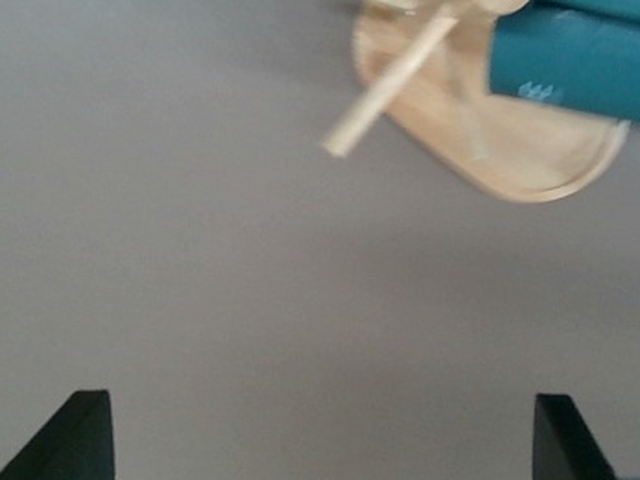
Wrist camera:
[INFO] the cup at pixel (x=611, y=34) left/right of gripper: Right.
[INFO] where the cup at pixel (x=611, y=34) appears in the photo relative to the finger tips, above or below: Above.
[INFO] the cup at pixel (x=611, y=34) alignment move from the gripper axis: Right: 11 cm and up: 10 cm.
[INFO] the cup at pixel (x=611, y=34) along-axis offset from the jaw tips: 13 cm.
